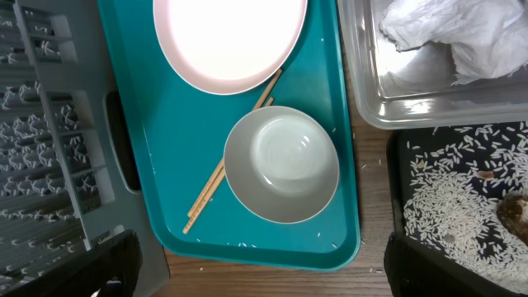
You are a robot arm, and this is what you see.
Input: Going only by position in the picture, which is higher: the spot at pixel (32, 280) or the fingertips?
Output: the fingertips
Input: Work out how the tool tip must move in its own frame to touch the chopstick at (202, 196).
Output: left: 0.082 m; down: 0.142 m; forward: 0.232 m
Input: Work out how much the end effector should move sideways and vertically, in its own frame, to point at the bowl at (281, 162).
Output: right: 0.022 m; down: 0.072 m
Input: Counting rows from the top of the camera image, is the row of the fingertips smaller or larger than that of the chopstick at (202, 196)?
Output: larger
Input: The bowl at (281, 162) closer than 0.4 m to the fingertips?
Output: yes
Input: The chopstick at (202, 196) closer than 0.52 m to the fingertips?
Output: yes
